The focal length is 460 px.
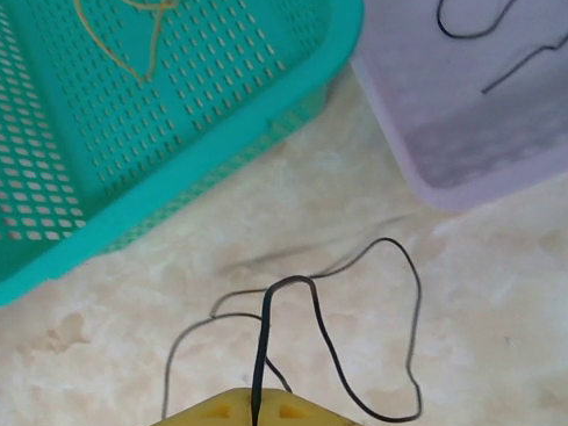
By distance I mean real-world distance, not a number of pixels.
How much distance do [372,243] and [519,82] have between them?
121 millimetres

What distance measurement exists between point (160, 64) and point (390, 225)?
212mm

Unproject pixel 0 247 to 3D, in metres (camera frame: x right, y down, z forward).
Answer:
(-0.174, 0.021, 0.268)

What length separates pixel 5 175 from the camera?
0.992 feet

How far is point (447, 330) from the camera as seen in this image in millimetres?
259

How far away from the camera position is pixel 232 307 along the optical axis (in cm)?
30.3

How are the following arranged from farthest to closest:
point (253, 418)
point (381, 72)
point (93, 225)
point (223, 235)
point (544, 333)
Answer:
point (223, 235) → point (381, 72) → point (544, 333) → point (93, 225) → point (253, 418)

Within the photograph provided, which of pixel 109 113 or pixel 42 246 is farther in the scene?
pixel 109 113

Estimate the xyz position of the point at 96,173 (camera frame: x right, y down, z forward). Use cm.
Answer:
(-14.8, -3.1, 35.4)

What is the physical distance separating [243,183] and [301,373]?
13.1 cm

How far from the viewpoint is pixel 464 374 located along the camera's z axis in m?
0.252

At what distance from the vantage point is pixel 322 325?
0.282 m

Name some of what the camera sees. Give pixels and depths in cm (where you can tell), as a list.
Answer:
- table (532,340): 24.5 cm
- purple basket (486,154): 26.7 cm
- black cable (263,340)

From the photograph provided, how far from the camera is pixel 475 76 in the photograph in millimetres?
276

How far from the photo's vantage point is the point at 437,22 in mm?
287

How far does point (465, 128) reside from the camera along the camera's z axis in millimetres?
273

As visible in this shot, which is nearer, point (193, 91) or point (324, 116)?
point (324, 116)

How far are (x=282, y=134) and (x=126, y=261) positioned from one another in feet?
0.500
